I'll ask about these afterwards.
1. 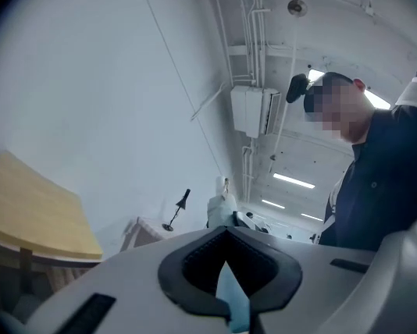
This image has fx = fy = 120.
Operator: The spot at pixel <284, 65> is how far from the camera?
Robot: 1.35 metres.
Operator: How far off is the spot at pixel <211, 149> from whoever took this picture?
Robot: Maybe 2.22 metres.
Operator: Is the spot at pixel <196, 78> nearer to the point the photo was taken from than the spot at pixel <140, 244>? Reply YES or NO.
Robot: NO.
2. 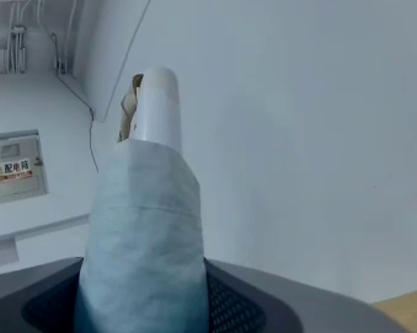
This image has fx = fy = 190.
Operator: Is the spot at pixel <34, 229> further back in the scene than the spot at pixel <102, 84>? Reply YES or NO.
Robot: NO.
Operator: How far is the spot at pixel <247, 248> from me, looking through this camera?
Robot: The depth is 0.65 metres.
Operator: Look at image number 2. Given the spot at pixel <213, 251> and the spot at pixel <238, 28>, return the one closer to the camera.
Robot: The spot at pixel <238, 28> is nearer.
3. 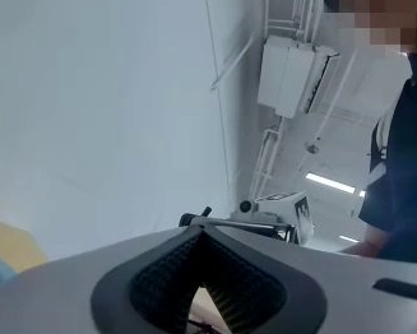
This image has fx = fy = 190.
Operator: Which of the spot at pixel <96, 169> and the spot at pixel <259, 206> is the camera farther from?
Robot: The farther one is the spot at pixel <96, 169>.
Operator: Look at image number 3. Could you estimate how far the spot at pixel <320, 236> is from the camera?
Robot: It's about 7.08 metres away.
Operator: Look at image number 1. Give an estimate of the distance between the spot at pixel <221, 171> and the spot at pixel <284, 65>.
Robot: 2.60 metres or so.
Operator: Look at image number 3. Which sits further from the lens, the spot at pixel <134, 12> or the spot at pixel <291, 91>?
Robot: the spot at pixel <291, 91>
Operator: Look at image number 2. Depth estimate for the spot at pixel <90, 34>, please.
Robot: Somewhere near 1.21 metres.
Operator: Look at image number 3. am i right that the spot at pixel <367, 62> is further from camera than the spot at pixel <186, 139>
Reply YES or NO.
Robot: YES.
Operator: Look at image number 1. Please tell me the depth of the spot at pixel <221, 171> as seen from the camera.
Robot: It's 2.98 metres away.
